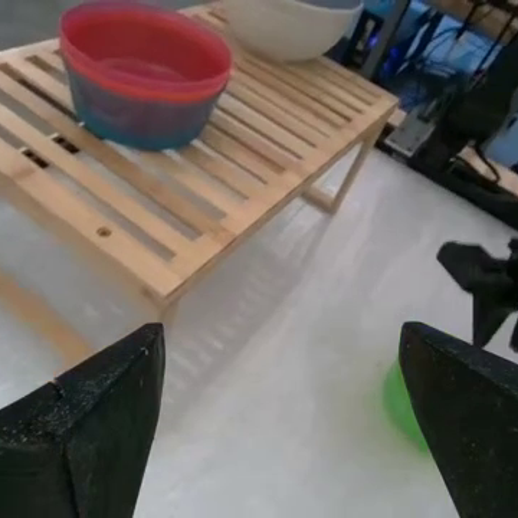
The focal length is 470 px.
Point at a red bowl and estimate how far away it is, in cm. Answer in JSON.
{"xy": [148, 65], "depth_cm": 36.3}
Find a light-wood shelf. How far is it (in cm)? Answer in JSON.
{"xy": [137, 171], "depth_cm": 32.1}
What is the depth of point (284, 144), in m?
0.397
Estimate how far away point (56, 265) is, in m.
0.469
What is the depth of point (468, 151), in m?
0.825
